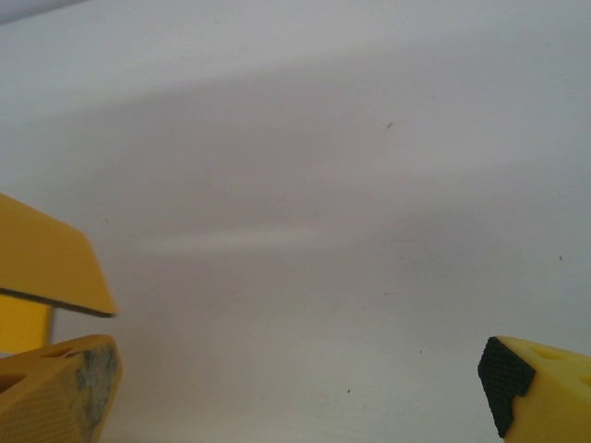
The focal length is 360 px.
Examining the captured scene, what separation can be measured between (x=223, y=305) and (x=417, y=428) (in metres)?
0.129

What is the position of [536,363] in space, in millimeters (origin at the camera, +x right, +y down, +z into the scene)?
(50, 30, 75)

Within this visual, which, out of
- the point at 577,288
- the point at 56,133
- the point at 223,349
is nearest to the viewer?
the point at 577,288

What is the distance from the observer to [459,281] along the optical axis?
0.651ft

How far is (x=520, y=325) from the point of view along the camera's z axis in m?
0.182

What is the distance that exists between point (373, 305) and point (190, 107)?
23.4 cm

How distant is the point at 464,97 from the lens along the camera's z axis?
247mm

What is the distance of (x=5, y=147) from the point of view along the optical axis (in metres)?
0.375

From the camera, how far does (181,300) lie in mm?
241

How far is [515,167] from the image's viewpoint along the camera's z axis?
0.216 meters

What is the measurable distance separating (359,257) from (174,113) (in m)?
0.217

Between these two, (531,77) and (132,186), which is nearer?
(531,77)

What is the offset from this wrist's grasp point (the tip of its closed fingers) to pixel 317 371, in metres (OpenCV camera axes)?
(0.010, 0.048, 0.106)

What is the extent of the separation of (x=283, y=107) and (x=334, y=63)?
56 mm

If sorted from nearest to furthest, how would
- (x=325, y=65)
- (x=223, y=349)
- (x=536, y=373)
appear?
(x=536, y=373) < (x=223, y=349) < (x=325, y=65)

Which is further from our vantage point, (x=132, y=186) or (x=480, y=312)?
(x=132, y=186)

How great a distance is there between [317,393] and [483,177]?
160 millimetres

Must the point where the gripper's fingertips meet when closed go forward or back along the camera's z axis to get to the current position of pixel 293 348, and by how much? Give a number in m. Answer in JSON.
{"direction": "forward", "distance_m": 0.114}

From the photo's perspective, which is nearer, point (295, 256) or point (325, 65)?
point (295, 256)

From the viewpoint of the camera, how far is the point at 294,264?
0.230 m

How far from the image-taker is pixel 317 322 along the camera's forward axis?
21.1 centimetres

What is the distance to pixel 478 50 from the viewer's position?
260 millimetres

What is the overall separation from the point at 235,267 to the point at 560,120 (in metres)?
0.225

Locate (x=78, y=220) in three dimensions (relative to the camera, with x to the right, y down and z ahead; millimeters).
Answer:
(-183, -1, 300)

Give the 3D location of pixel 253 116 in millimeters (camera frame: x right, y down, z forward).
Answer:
(-36, -85, 294)

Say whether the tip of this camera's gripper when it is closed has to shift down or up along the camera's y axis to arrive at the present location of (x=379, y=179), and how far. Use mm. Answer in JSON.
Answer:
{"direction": "up", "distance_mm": 63}

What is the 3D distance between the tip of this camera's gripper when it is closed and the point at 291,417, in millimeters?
122
